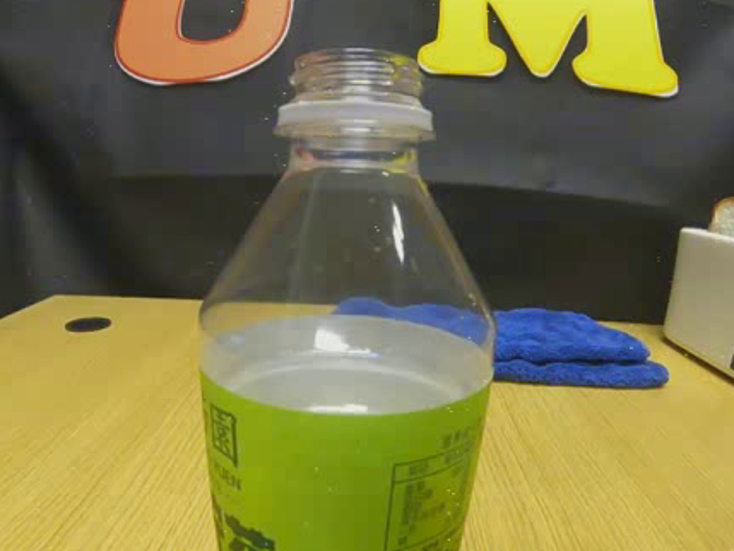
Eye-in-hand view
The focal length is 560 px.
The distance between the lens and point (x=353, y=23) is 63 cm.
As the crow flies, point (x=204, y=148) to point (x=166, y=281) is 21 cm.
The camera is separated from point (x=320, y=86) by 11 cm.
Between point (x=124, y=204) and point (x=702, y=267), the one closer to the camera is point (x=702, y=267).
The range from the camera to point (x=651, y=24) is 60 cm.
Point (x=204, y=148) lies at roughly 66 cm from the camera.
A string stretched from point (x=702, y=267) to point (x=124, y=204) would measure 71 cm.
The scene depth at point (x=166, y=281) is 69 cm.
